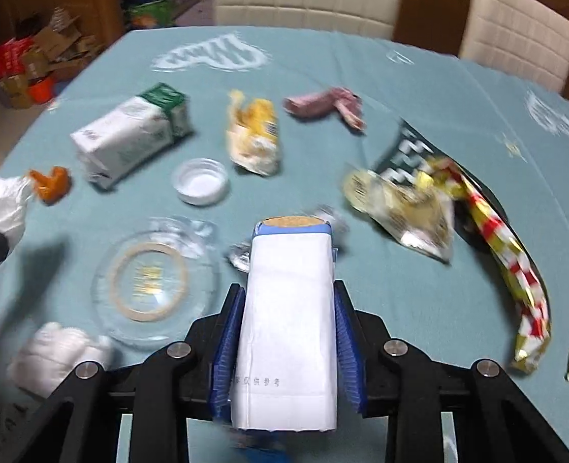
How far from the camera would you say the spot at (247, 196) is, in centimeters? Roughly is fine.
Depth: 23 cm.

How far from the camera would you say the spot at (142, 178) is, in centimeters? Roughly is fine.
Depth: 24 cm.

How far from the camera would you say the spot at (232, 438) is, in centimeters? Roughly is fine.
Depth: 14 cm.

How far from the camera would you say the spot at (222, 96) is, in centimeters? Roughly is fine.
Depth: 32 cm.

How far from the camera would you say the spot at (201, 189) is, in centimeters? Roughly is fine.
Depth: 23 cm.

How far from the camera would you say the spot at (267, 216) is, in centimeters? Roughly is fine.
Depth: 23 cm.

